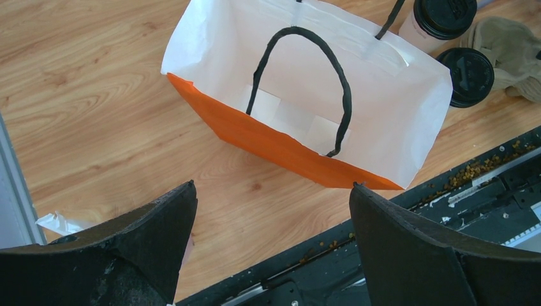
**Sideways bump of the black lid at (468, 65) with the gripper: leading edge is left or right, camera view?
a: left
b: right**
b

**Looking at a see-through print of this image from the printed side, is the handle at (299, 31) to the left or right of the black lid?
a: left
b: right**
a

